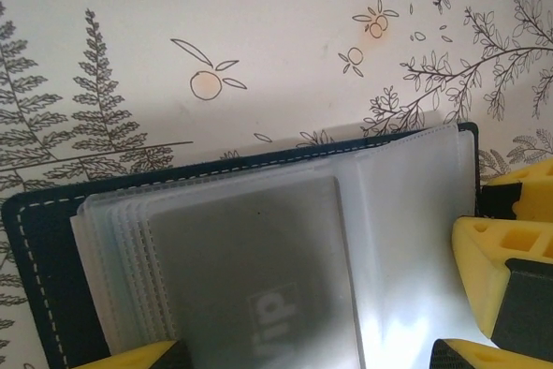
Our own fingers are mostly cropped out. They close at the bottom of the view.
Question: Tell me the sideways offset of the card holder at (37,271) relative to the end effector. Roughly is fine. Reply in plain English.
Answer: In the left-right direction, the card holder at (37,271) is displaced from the claw by 7 cm to the left.

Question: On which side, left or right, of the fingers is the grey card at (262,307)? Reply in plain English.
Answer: With respect to the fingers, the grey card at (262,307) is located on the left.

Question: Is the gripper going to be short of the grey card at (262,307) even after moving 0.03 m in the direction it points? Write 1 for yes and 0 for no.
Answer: 0

